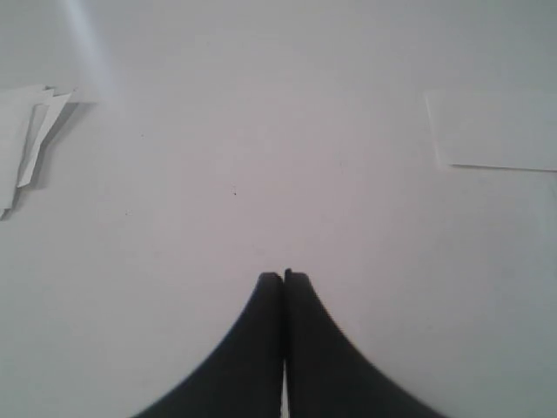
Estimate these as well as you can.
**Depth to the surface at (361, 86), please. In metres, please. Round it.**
approximately 0.42 m

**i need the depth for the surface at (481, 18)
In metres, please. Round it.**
approximately 0.52 m

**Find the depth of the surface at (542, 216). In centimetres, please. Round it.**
approximately 29 cm

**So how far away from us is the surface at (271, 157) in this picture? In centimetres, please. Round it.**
approximately 35 cm

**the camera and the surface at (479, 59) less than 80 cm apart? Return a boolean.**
true

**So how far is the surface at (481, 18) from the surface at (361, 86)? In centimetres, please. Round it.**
approximately 22 cm

